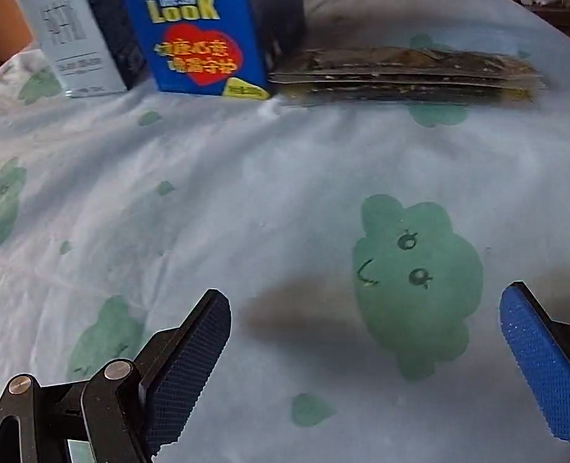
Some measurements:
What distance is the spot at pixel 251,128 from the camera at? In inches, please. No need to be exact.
7

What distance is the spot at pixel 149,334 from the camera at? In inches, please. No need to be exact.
5

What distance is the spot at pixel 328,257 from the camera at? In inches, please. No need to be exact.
5

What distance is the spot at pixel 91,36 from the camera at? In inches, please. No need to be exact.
7

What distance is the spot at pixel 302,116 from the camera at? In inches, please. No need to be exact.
7

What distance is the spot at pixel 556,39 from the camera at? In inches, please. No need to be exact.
7

